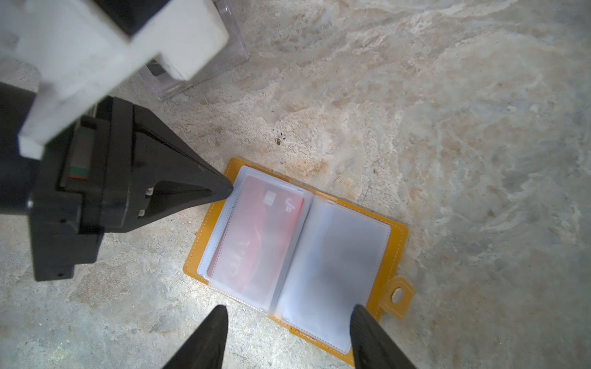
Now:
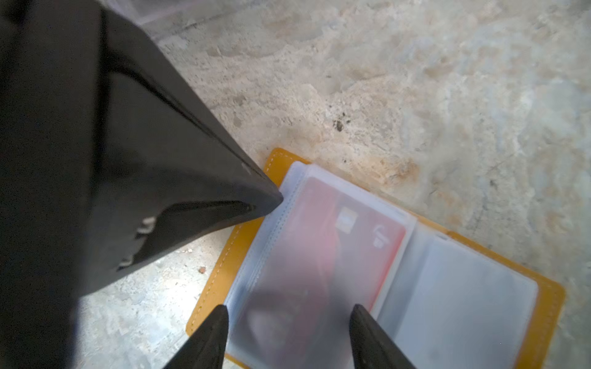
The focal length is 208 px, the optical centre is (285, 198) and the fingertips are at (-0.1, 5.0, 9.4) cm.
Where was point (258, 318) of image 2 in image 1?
[222, 260]
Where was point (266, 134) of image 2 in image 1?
[234, 149]
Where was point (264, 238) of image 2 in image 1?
[225, 212]
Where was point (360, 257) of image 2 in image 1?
[278, 218]
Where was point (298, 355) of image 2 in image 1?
[248, 277]
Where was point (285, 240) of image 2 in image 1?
[236, 212]
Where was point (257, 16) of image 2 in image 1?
[229, 77]
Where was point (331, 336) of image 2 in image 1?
[263, 266]
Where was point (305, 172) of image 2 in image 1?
[246, 171]
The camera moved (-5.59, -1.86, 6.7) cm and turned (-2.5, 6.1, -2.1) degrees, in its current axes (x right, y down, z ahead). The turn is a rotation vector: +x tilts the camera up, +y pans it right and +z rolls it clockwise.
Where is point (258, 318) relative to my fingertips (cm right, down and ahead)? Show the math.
Same point in image 1: (222, 260)
Lens distortion: small
Corrected for the turn = (222, 260) rotated by (2.5, -6.1, 2.1) degrees = (196, 250)
Shift in y = 250 - 318 = -68 px
Pixels from centre = 250 - 198 = 52 px
Depth = (focal length * move down - pixels from centre * move ahead) / shift = (208 * (-1.86) - 52 * 6.7) / (-68) = (-386.88 - 348.4) / (-68) = -735.28 / (-68) = 10.8 cm
Right of the camera ~ -1.4 cm
Down from the camera ~ 5.8 cm
From the fingertips = (right, down, depth) - fingertips = (-1.4, 5.8, 10.8) - (-0.1, 5.0, 9.4) = (-1.3, 0.8, 1.4) cm
Between the fingers? maybe
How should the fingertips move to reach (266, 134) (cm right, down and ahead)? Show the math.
Same point in image 1: (234, 149)
Lens distortion: small
Corrected for the turn = (234, 149) rotated by (2.5, -6.1, 2.1) degrees = (211, 135)
Shift in x = 211 - 266 = -55 px
Pixels from centre = 211 - 285 = -74 px
Depth = (focal length * move right - pixels from centre * move ahead) / shift = (208 * (-5.59) - (-74) * 6.7) / (-55) = (-1162.72 - (-495.8)) / (-55) = -666.92 / (-55) = 12.1 cm
Right of the camera ~ -1.1 cm
Down from the camera ~ -3.5 cm
From the fingertips = (right, down, depth) - fingertips = (-1.1, -3.5, 12.1) - (-0.1, 5.0, 9.4) = (-1.0, -8.5, 2.7) cm
Between the fingers? no
